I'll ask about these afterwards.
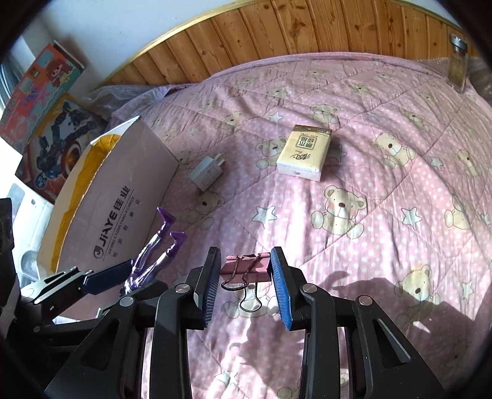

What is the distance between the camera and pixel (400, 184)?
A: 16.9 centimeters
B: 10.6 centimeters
A: 16.9 centimeters
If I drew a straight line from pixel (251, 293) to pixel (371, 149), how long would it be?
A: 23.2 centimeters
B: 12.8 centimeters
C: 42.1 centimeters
A: 23.2 centimeters
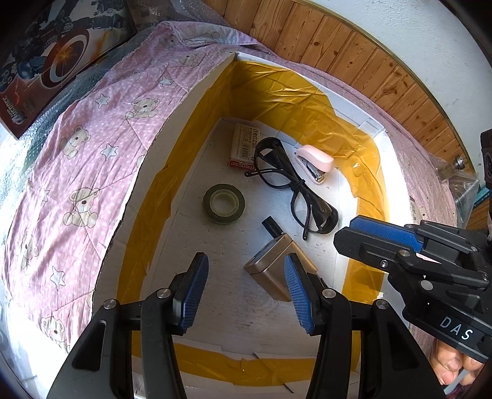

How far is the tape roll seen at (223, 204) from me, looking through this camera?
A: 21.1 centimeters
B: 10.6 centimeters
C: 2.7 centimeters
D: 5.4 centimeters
A: 21.1 centimeters
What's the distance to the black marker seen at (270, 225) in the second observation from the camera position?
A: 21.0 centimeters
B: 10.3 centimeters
A: 21.0 centimeters
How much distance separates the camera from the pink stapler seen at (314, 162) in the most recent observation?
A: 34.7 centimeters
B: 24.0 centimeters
B: 24.0 centimeters
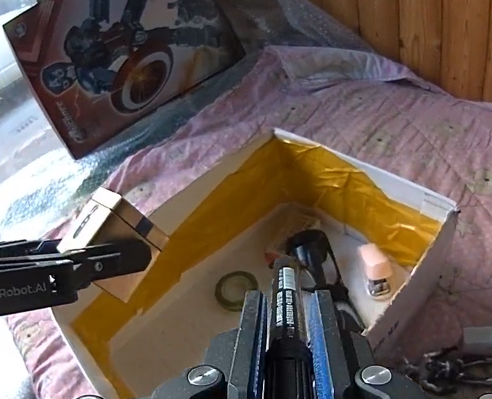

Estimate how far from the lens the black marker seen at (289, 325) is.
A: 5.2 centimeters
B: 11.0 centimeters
B: 11.0 centimeters
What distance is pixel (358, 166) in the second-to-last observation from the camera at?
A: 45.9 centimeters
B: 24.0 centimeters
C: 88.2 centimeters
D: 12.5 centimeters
B: 24.0 centimeters
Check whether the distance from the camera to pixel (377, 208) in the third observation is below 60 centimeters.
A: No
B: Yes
B: Yes
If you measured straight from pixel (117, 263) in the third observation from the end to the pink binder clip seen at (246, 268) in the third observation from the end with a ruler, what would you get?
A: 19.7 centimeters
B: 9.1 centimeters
A: 19.7 centimeters
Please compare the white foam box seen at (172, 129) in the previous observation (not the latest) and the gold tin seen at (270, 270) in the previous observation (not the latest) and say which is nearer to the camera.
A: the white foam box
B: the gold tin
A: the white foam box
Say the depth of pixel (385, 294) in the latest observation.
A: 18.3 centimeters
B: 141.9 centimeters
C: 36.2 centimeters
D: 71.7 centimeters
C: 36.2 centimeters
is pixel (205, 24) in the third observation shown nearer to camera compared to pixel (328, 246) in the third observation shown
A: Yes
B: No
B: No
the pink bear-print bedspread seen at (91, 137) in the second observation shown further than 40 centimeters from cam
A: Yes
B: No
B: No
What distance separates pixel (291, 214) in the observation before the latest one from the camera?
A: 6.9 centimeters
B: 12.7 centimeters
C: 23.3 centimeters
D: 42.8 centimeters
C: 23.3 centimeters
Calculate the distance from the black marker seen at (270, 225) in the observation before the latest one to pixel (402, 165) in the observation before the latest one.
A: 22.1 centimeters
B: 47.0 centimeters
B: 47.0 centimeters
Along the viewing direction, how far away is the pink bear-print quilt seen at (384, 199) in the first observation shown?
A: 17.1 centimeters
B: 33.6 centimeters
A: 17.1 centimeters
